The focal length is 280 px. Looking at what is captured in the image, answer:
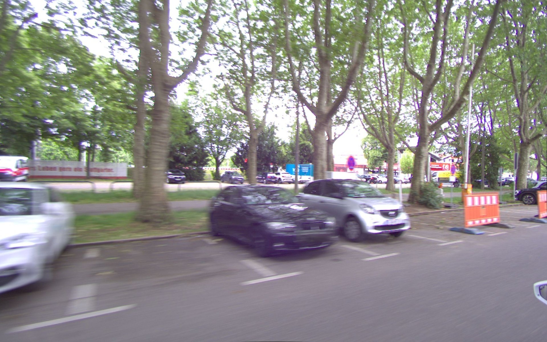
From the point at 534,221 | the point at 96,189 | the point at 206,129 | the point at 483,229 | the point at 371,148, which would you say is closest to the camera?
the point at 483,229

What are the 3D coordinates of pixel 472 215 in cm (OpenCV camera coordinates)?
(609, 126, 868)

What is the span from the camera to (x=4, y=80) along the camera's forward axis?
1583 centimetres

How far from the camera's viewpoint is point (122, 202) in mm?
13184

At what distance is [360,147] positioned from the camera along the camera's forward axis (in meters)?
59.1

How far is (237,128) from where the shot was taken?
119 ft

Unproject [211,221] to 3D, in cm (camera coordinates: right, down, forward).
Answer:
(-183, 131, 798)

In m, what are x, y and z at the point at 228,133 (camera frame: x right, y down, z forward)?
(-6.34, -5.11, 37.60)

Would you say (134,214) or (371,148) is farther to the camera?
(371,148)

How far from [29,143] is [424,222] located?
38.1m

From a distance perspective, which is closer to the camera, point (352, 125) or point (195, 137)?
point (352, 125)

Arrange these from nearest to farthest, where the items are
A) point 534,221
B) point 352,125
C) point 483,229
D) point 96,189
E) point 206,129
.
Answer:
point 483,229
point 534,221
point 96,189
point 352,125
point 206,129

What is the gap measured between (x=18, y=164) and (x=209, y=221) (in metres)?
27.3

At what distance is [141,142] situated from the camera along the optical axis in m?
15.1

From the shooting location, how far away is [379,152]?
52.3 metres

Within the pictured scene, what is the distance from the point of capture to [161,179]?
905 centimetres

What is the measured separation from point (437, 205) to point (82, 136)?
32.7 m

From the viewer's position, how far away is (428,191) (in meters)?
15.8

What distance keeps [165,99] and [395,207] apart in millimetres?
7543

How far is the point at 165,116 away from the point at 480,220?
10.5m

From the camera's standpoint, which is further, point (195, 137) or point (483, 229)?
point (195, 137)

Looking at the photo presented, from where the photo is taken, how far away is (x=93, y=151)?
34.4 metres

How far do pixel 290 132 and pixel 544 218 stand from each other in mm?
37464
